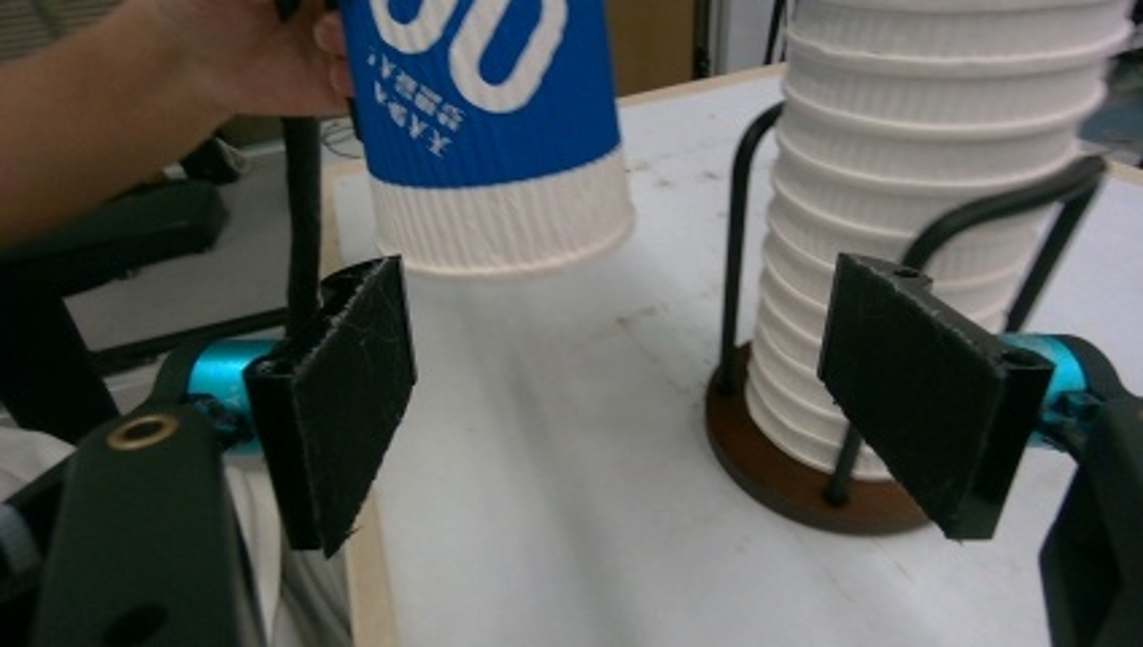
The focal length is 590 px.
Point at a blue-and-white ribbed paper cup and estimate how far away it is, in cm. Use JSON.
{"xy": [481, 74], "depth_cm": 12.3}
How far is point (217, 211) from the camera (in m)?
0.40
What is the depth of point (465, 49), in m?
0.12
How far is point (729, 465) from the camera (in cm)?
22.8
